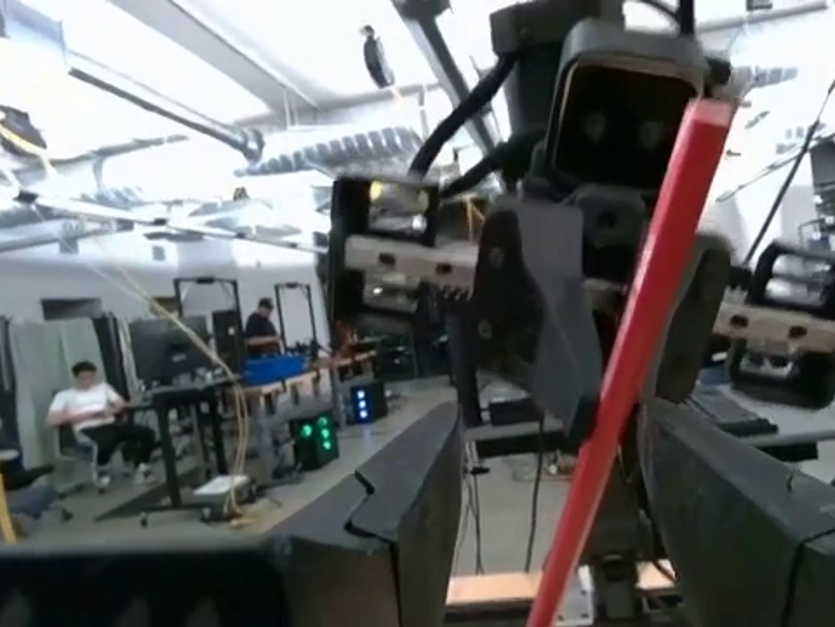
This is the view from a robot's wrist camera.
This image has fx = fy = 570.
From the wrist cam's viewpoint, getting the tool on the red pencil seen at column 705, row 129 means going up.
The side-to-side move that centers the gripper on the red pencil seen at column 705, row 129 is 0.021 meters to the right.
